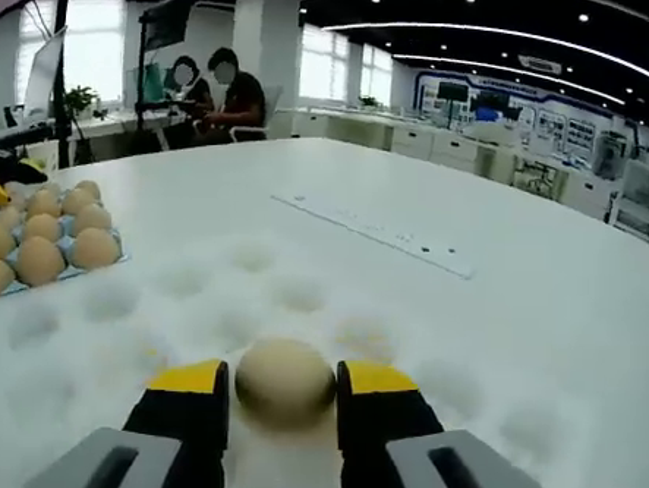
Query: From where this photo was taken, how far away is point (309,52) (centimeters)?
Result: Approximately 497.3 centimeters.
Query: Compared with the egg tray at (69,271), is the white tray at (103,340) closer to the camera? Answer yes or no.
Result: Yes.
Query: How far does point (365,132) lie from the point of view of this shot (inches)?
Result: The depth is 129.2 inches.
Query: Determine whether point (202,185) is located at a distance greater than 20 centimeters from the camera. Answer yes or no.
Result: Yes.
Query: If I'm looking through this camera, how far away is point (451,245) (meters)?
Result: The depth is 0.354 meters.
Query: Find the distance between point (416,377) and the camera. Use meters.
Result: Maybe 0.172 meters.
